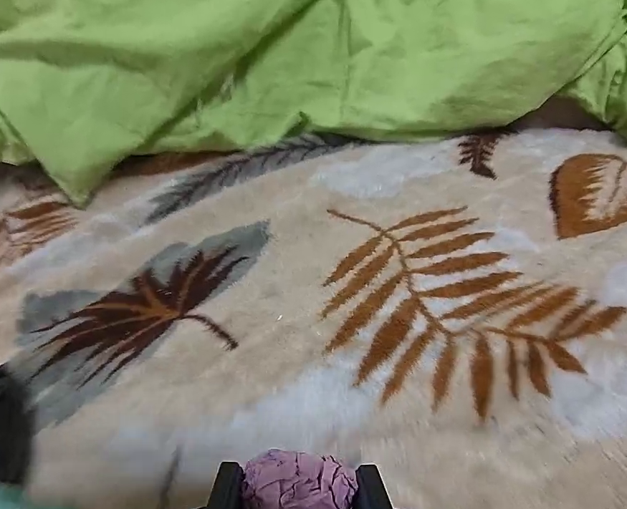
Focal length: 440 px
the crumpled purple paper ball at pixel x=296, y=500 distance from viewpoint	10 cm
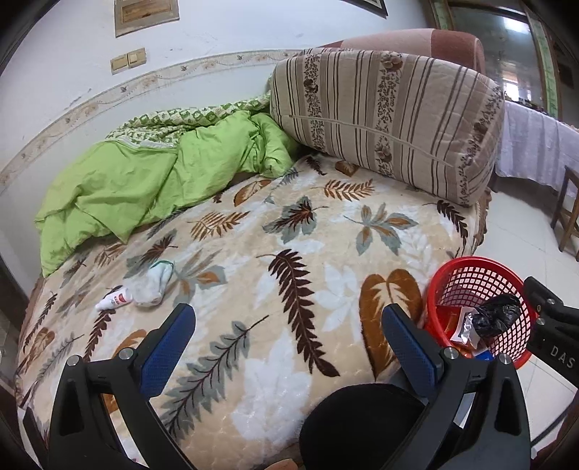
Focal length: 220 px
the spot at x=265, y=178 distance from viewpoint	75 cm
